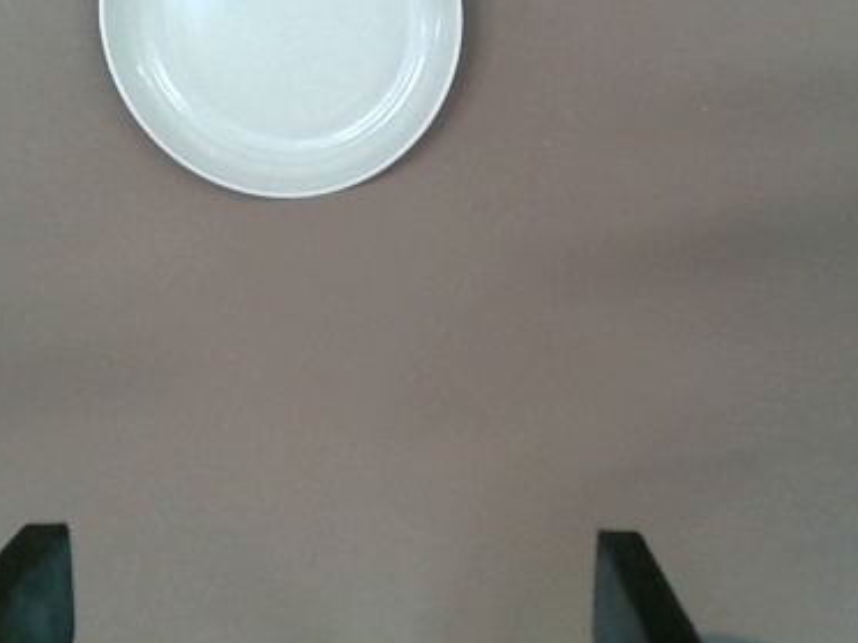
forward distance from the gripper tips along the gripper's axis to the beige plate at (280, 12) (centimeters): 35.9
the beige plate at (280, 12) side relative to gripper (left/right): left
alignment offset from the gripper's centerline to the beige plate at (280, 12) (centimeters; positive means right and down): (-5.4, -13.9)
